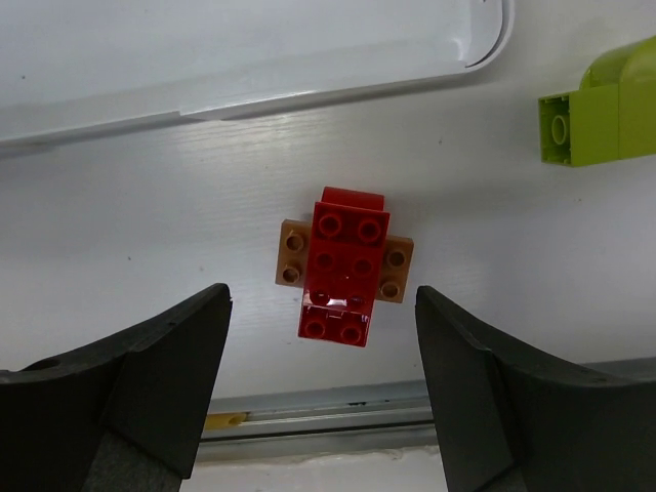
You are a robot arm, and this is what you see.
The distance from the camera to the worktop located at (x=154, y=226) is 22.4 cm.
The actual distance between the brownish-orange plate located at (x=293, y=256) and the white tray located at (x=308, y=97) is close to 7.8 cm.
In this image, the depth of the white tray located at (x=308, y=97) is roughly 19.8 cm.
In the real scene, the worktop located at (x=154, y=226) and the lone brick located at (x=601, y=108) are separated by 22.5 cm, point to point.
